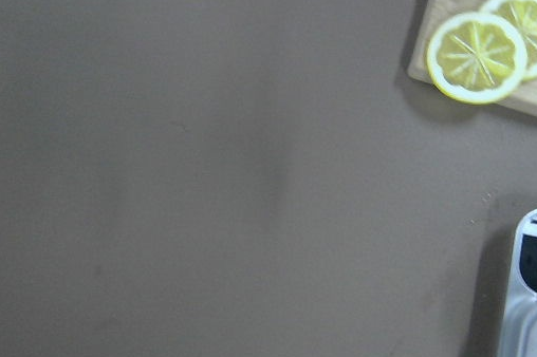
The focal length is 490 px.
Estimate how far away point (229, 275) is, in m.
0.29
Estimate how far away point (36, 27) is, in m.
0.31
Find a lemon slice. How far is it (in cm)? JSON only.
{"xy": [478, 57], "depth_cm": 29.4}
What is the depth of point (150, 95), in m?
0.31
